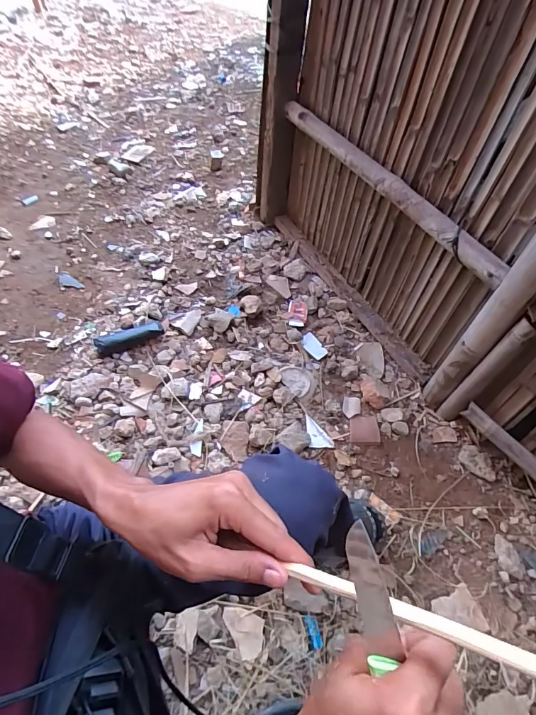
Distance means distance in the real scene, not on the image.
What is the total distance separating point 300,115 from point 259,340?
0.745 metres

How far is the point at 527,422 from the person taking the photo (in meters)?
1.015

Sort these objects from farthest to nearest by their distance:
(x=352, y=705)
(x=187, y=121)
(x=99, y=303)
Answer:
(x=187, y=121)
(x=99, y=303)
(x=352, y=705)

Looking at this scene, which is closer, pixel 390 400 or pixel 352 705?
pixel 352 705

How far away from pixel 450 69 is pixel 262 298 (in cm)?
83.6

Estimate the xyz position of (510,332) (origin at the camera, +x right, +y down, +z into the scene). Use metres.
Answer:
(0.561, -0.058, 0.910)

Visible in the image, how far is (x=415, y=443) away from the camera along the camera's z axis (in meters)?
1.144

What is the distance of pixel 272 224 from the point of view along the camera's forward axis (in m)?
1.729

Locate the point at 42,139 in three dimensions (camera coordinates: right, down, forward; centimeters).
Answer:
(-129.2, -125.2, 226.1)

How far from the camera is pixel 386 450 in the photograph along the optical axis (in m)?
1.117

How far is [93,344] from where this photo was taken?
49.22 inches

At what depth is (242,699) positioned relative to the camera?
777 millimetres

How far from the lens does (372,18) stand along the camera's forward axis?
3.358ft

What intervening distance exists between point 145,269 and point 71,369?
1.640 feet

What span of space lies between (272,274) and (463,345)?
2.488 feet

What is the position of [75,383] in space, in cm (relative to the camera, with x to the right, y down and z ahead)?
(-57.0, 7.7, 116.7)

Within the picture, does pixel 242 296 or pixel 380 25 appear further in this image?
pixel 242 296

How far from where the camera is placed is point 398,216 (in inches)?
45.96

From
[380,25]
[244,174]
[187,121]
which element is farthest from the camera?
[187,121]

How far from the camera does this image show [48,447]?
413 millimetres

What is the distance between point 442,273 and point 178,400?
0.831m

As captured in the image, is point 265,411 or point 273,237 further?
point 273,237

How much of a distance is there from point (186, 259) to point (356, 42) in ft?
2.921
